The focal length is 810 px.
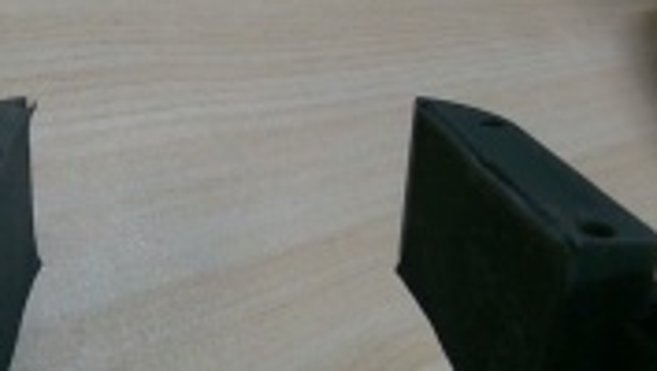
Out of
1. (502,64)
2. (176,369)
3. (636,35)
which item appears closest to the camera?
(176,369)

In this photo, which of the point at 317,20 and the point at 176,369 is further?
the point at 317,20

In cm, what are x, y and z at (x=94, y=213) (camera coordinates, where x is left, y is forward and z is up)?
(3.9, 13.0, -0.5)

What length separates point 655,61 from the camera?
0.340 meters

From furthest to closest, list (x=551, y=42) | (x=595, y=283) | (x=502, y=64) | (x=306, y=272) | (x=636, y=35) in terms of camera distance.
(x=636, y=35) > (x=551, y=42) > (x=502, y=64) > (x=306, y=272) > (x=595, y=283)

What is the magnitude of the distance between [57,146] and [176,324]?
36 millimetres

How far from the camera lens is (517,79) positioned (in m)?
0.257

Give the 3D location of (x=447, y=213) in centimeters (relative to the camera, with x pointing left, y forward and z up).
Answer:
(-1.3, 9.6, -0.3)

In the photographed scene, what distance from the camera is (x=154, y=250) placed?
13.4 centimetres

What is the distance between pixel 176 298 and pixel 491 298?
6.2 centimetres

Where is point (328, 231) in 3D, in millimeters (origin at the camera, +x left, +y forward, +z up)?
(1, 166, -9)

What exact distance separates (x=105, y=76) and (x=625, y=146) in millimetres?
187

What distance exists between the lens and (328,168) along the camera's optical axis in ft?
0.578

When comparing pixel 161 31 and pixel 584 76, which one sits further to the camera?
pixel 584 76

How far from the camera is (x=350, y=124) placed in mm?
190

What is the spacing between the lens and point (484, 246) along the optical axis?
88 millimetres

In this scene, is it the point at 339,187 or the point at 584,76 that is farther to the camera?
the point at 584,76

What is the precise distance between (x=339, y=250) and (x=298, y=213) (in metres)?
0.011

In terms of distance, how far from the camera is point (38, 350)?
112mm

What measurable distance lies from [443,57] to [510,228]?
15.9 cm

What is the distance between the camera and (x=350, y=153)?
0.184 meters

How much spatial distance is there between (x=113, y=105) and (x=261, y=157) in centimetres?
3.4

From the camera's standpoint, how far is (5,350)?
8.2 cm
